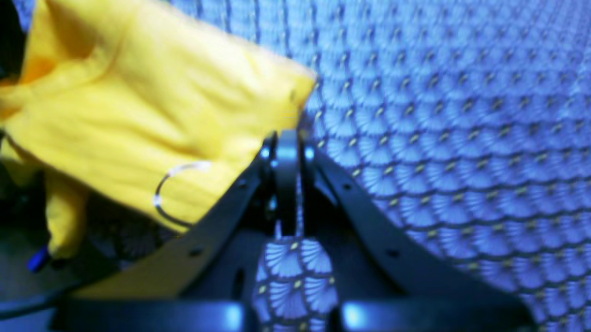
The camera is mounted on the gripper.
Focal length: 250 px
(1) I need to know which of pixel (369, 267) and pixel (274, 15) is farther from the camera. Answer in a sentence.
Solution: Pixel (274, 15) is farther.
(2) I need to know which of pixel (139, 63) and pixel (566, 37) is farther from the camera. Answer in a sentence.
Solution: Pixel (566, 37) is farther.
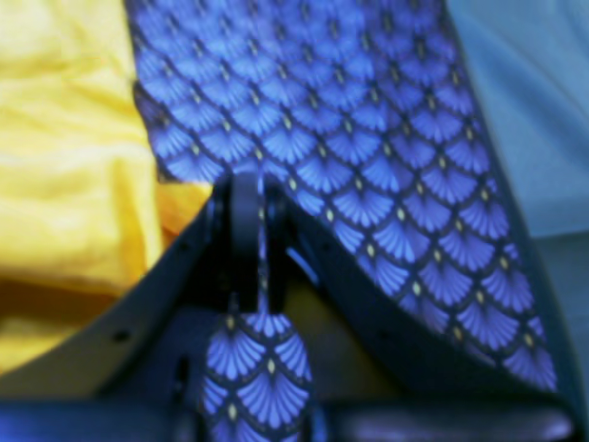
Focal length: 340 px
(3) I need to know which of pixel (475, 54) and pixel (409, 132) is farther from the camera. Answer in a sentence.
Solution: Pixel (475, 54) is farther.
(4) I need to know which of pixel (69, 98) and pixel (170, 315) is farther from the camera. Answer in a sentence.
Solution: Pixel (69, 98) is farther.
